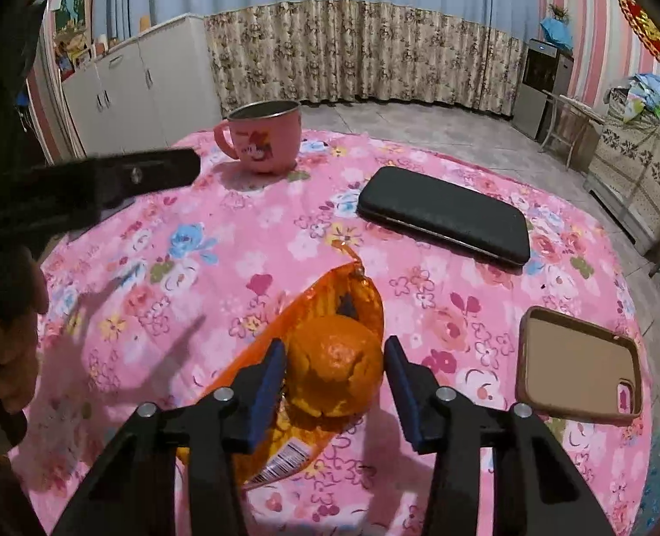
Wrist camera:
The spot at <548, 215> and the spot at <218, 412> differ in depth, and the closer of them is the spot at <218, 412>.
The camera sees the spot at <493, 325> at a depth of 0.15 m.
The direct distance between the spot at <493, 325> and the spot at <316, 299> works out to 0.11 m.
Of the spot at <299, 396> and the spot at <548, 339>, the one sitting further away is the spot at <548, 339>.
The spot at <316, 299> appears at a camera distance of 0.14 m.
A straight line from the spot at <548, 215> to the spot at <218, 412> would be 0.33 m long.
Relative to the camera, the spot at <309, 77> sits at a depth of 1.72 m.
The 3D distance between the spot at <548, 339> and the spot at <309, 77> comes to 2.23 m.
